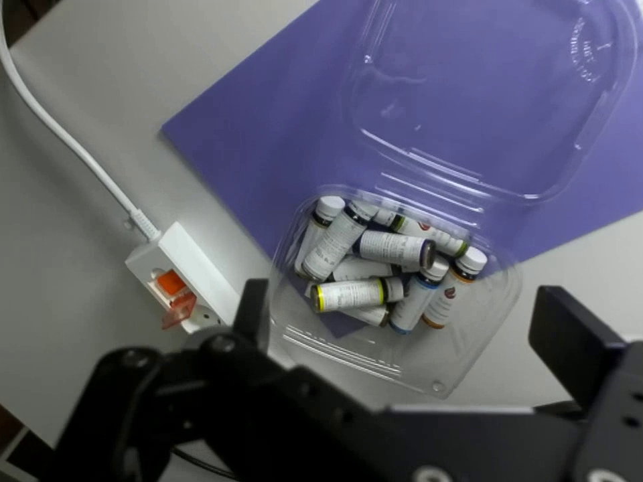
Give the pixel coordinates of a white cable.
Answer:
(61, 133)

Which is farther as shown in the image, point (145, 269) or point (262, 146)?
point (145, 269)

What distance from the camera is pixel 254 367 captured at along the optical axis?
0.348ft

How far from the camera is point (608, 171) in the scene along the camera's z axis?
0.375 metres

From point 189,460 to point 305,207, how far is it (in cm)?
41.0

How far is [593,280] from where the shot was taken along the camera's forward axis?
42.5 centimetres

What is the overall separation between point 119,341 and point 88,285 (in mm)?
77

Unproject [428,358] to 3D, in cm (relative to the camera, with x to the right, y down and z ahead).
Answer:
(10.6, 11.8, 49.2)

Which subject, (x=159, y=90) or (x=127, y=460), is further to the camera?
(x=159, y=90)

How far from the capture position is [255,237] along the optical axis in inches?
17.81

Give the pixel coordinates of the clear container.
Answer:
(417, 367)

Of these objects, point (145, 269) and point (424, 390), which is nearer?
point (145, 269)

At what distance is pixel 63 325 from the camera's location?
21.87 inches

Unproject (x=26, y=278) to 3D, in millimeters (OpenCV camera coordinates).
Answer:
(-320, 40, 527)

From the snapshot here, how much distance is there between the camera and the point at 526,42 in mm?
338

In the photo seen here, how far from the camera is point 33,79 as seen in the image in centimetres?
40.7

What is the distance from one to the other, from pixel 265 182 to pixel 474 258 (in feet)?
0.612

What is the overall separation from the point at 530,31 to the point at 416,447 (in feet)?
1.100

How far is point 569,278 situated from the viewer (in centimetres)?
42.7
